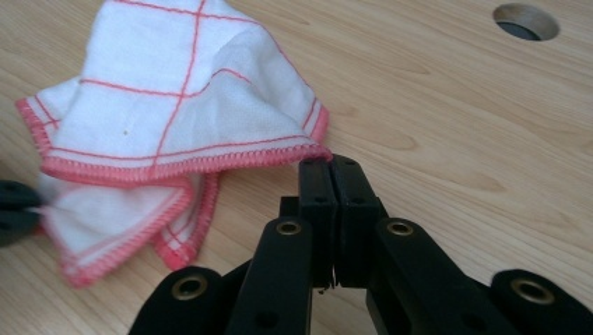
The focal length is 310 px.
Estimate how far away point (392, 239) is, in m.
0.068
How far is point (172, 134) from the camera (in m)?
0.118
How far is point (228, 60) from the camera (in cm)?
14.3
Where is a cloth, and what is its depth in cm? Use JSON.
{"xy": [188, 103], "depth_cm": 13.2}
